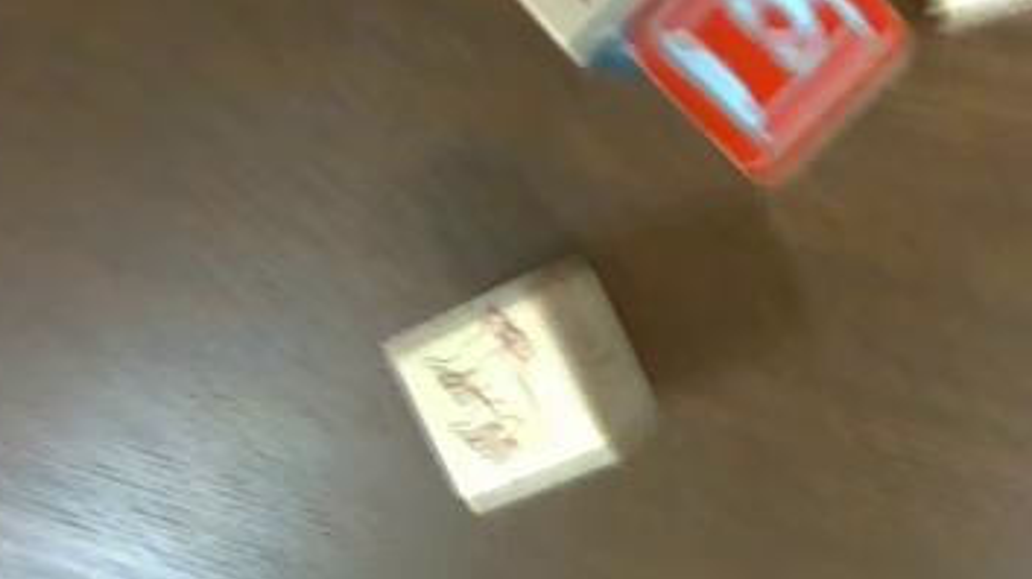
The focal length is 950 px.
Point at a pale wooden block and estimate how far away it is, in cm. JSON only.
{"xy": [518, 369], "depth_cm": 15.3}
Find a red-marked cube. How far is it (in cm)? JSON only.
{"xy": [770, 39], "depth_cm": 13.3}
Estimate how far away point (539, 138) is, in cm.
17.5
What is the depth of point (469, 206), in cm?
18.2
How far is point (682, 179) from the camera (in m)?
0.171
